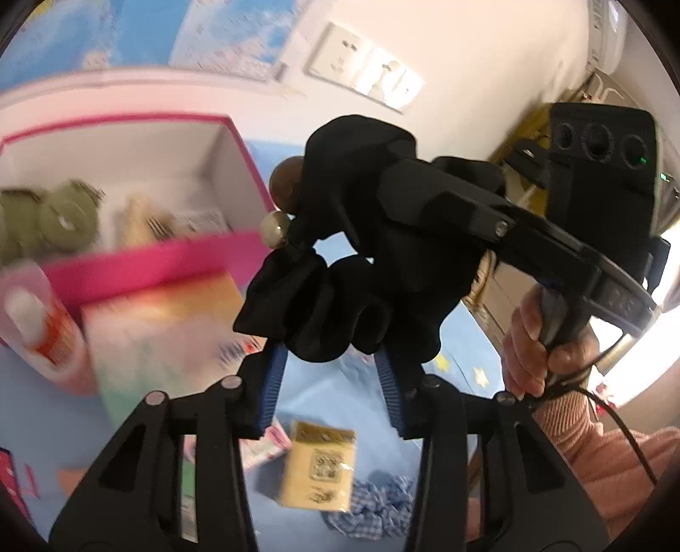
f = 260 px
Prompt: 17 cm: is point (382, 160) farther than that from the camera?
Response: no

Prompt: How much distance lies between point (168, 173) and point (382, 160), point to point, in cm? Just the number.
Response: 30.2

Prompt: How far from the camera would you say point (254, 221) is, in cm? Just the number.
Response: 23.1

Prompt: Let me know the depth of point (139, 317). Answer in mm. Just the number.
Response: 136

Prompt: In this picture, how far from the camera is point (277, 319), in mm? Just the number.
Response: 90

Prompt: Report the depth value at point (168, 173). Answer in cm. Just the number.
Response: 26.8

